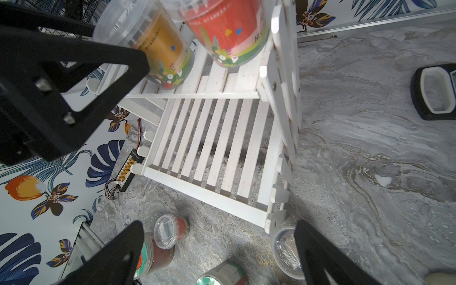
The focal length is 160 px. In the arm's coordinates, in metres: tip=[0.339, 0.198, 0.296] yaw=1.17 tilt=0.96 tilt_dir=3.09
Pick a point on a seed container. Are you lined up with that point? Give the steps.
Seed container: at (158, 42)
Going straight down, the gripper lands at: (268, 222)
Offset right in the image ~ -0.045 m
Offset up in the image ~ 0.137 m
Image right, in the arm's axes = (cos(yaw), sin(yaw)) = (cos(1.17), sin(1.17)) = (0.390, 0.921)
Image up, in the arm's axes = (-sin(yaw), cos(yaw)) = (-0.921, 0.390)
Move = offset right * image right + offset up * image up = -0.045 * (0.390, 0.921) + 0.137 * (-0.921, 0.390) = (-0.144, 0.012) m
Goal = tip + move = (0.339, 0.198) + (-0.144, 0.012) = (0.195, 0.210) m
Length of the move = sqrt((-0.144)**2 + 0.012**2) = 0.144 m
Lined up (within 0.02 m)? 0.144 >= 0.02, so no
